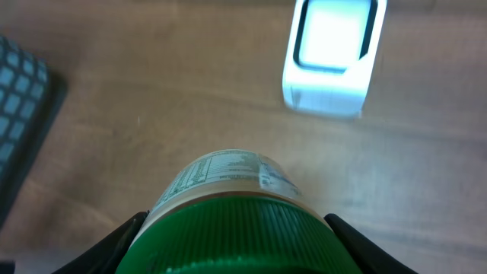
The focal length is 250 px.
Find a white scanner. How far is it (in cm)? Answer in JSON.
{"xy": [337, 25], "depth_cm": 25.2}
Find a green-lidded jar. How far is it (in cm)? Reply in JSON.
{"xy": [230, 224], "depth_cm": 6.2}
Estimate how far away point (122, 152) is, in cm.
38.8
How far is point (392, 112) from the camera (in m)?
0.290
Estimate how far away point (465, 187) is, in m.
0.249
